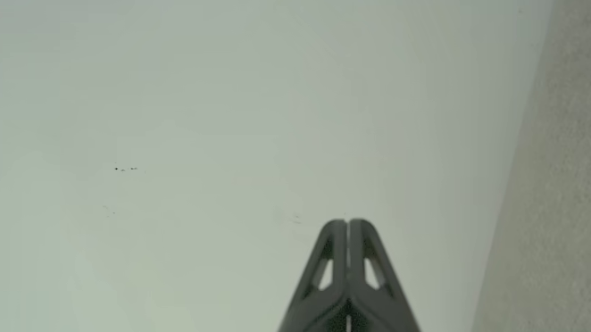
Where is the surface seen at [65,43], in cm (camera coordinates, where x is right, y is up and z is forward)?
(-28.1, 15.0, 57.7)

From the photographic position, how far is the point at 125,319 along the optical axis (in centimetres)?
77.4

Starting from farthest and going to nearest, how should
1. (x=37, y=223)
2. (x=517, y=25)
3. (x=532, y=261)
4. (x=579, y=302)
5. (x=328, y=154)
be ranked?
(x=37, y=223)
(x=328, y=154)
(x=517, y=25)
(x=532, y=261)
(x=579, y=302)

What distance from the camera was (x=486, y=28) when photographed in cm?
51.2

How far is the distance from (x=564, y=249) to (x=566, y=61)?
0.372 feet

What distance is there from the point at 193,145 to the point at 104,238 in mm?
228

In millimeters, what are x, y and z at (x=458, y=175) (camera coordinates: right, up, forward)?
(232, -13, 599)

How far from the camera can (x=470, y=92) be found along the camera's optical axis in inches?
21.53

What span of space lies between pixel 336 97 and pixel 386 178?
137 millimetres

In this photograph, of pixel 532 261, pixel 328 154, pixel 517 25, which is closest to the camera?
pixel 532 261

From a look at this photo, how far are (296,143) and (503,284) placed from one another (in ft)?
1.131

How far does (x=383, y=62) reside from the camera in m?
0.544

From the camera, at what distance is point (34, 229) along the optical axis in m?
0.704

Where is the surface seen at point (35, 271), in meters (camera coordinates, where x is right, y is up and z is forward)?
(-0.427, -0.175, 0.740)

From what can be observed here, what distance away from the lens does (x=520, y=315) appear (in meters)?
0.292

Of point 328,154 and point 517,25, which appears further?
point 328,154

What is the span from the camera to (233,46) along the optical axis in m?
0.556

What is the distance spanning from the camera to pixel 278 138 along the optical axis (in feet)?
1.978

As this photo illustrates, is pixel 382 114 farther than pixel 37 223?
No

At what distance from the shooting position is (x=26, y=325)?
0.796m

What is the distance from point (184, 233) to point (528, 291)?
0.526 meters

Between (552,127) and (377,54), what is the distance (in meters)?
0.305

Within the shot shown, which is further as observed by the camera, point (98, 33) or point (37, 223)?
point (37, 223)
